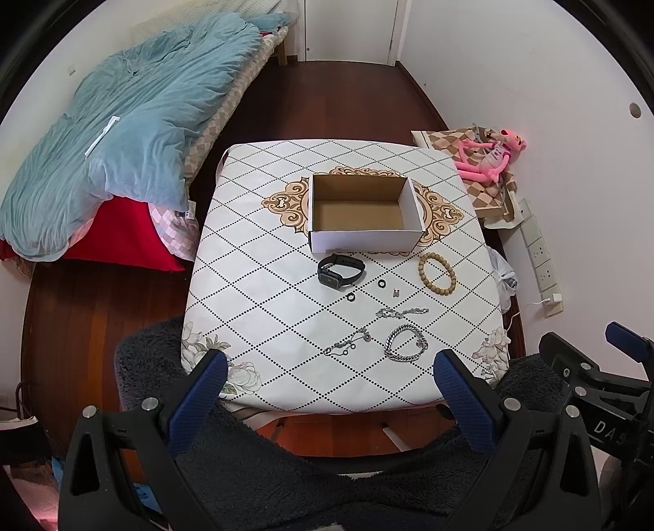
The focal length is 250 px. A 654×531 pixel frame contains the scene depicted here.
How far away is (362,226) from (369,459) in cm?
41.2

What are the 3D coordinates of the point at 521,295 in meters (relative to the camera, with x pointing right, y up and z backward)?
(0.743, -0.068, -0.755)

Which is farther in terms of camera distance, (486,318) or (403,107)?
(403,107)

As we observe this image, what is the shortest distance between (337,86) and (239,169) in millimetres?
1546

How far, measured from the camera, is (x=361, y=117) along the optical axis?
4.252ft

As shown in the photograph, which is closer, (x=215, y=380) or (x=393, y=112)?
(x=215, y=380)

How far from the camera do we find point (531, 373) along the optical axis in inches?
11.42

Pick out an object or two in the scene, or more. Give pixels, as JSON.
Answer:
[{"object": "beaded bracelet", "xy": [436, 274]}]

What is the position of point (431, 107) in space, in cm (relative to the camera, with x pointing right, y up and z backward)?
(70.3, 116.3, -131.6)

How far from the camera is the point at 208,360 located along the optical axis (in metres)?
0.10

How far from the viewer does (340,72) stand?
1596 mm

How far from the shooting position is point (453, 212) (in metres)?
0.47

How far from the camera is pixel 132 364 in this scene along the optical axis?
0.27 meters

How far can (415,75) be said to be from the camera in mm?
1445

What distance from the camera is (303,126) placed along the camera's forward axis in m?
1.23

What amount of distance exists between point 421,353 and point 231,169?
1.754 feet

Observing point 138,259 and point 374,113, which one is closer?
point 138,259

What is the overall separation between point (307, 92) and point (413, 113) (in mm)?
759
